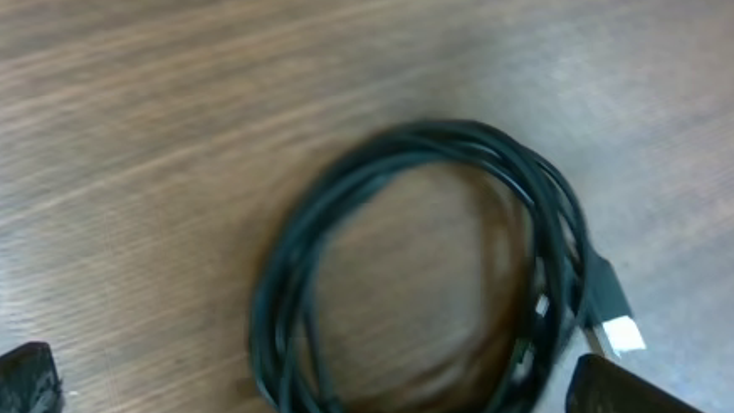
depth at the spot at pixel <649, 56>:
10 in
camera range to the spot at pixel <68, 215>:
6 in
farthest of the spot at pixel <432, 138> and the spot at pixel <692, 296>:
the spot at pixel <692, 296>
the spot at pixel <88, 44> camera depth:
6 in
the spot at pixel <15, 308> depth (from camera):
6 in
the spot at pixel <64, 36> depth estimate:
6 in
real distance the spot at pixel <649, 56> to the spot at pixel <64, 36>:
9 in
